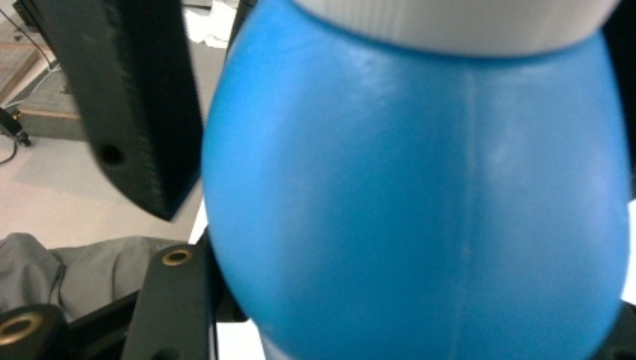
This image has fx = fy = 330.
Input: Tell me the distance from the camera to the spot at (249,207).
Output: That's 6.4 cm.
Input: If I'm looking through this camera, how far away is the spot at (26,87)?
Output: Roughly 142.5 cm from the viewpoint.
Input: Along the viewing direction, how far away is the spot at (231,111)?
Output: Depth: 6.3 cm.
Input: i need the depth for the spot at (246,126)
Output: It's roughly 6.1 cm from the lens.
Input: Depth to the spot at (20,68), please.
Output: About 148.2 cm from the camera.
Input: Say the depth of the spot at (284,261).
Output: 6.3 cm from the camera.
